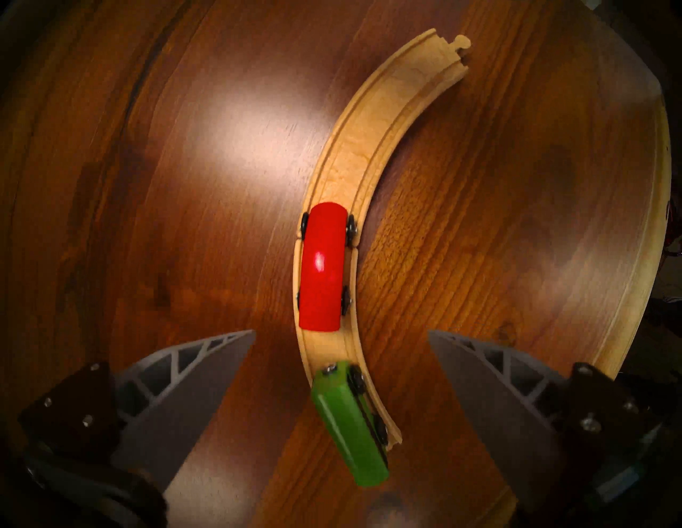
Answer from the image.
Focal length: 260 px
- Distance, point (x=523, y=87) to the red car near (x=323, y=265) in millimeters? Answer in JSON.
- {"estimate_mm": 196}
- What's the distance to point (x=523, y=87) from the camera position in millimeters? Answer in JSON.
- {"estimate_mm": 159}
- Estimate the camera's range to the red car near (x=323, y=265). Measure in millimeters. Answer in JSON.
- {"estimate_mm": 140}
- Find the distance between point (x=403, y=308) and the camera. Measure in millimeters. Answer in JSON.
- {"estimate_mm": 176}
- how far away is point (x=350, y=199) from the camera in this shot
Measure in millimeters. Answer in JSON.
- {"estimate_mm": 158}
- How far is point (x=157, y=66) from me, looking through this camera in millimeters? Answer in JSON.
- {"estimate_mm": 164}
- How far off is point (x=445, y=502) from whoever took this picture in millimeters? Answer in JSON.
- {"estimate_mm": 189}
